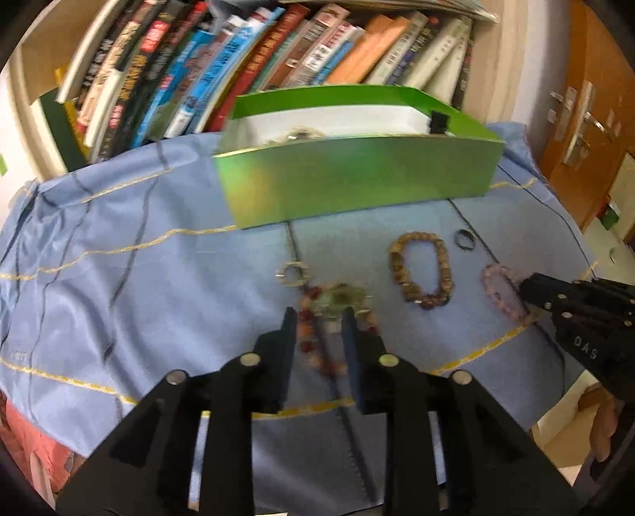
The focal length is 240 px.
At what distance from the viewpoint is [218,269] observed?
0.179m

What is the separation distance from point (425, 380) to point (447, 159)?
19.4 cm

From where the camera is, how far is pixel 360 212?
217 millimetres

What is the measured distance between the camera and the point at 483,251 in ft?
0.603

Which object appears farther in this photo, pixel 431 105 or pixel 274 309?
pixel 431 105

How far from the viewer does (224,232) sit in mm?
208

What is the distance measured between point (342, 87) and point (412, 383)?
0.363 meters

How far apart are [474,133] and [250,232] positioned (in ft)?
0.901

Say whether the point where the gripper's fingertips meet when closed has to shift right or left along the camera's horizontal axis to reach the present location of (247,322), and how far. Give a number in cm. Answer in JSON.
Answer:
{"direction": "left", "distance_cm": 4.6}

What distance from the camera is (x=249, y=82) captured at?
0.913 feet

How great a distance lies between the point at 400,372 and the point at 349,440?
0.239 feet

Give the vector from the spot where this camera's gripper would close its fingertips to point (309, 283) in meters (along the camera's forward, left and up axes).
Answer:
(0.041, 0.006, 0.013)

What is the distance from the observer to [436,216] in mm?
213

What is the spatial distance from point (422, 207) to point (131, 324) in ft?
0.910

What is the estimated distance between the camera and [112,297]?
156 millimetres

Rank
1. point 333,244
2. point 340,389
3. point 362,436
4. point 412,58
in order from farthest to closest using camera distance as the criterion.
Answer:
point 412,58
point 333,244
point 340,389
point 362,436

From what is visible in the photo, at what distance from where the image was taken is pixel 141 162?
28.1 centimetres

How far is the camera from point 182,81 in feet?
0.828

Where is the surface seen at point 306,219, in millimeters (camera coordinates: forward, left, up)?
(212, 10, 29)

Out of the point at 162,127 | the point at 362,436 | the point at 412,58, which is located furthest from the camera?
the point at 162,127

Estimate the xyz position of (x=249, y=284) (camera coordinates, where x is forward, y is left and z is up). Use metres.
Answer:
(0.170, 0.050, -0.023)

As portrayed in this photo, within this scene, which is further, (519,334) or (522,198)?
(522,198)

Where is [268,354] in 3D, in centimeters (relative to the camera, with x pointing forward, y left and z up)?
(7.4, 1.6, -3.3)

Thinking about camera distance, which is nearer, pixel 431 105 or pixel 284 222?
pixel 284 222

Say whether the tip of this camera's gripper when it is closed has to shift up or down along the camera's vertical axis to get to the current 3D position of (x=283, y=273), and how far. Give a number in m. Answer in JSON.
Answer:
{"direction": "up", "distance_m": 0.019}

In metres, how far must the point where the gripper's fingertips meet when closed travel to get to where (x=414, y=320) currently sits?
0.068

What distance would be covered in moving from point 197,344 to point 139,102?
13.31 inches
